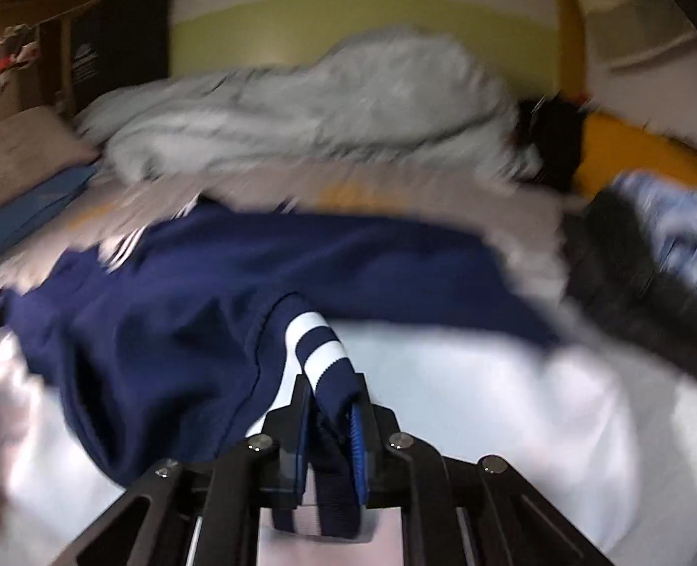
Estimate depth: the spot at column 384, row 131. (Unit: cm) About 56.7 centimeters from the camera.
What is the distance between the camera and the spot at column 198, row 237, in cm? Estimated at 30.2 centimeters.
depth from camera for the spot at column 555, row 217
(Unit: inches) About 16.2 inches.
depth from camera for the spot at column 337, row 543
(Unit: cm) The camera is 9.6 centimeters from the spot at column 337, row 543.
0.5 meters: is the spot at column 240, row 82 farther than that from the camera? yes
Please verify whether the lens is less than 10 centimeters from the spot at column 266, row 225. no
